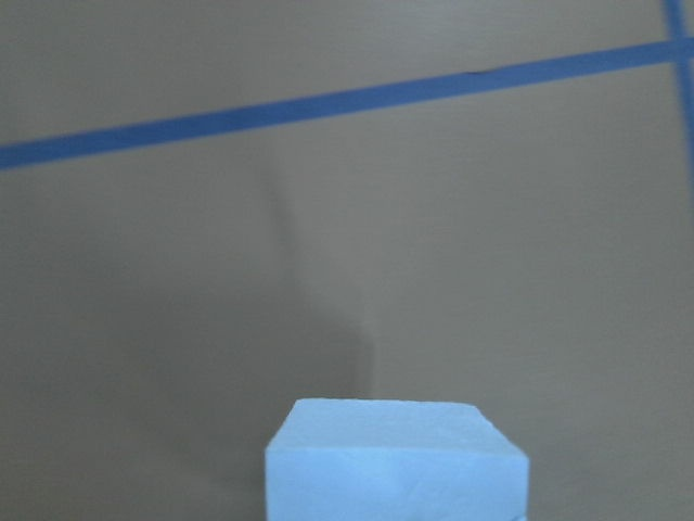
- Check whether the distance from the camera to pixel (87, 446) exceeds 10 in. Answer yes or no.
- No
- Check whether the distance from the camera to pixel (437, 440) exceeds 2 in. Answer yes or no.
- Yes
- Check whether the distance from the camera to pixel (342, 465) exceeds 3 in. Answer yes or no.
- Yes
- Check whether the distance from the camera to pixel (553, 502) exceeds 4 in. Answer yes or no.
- Yes
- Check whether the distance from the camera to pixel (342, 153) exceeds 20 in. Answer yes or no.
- No
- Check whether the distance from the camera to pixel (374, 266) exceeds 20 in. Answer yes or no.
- No
